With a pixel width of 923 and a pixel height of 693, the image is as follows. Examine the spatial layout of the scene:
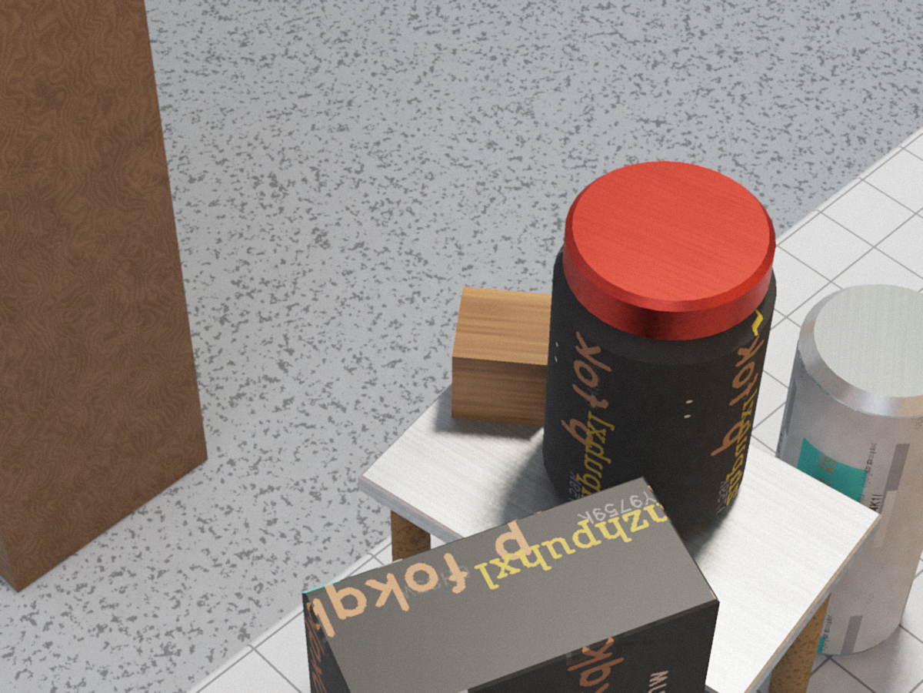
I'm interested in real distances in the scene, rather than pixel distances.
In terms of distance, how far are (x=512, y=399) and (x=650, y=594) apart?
0.480 ft

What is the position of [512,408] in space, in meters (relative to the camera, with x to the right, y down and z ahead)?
(0.016, 0.019, 0.615)

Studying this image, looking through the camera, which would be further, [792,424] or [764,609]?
[792,424]

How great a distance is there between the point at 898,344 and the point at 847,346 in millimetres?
15

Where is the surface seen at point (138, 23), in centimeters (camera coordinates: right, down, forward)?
(-21.5, -21.5, 134.5)

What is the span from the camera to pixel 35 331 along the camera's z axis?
144.6 centimetres

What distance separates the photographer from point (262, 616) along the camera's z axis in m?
1.60

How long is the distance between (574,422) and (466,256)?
4.291 feet

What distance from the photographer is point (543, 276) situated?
1851 millimetres

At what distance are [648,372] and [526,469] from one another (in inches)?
3.42

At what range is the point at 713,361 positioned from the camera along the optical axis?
1.744ft

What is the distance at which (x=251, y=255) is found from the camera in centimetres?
186.6

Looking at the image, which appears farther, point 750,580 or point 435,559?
point 750,580

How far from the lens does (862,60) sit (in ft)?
6.74

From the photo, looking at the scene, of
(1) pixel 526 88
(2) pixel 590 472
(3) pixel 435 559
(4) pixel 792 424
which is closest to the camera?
(3) pixel 435 559

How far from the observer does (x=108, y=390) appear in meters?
1.55

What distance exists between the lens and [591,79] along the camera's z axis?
2.03 metres

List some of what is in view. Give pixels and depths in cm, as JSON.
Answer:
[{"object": "can", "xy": [863, 445], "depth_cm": 59.8}]
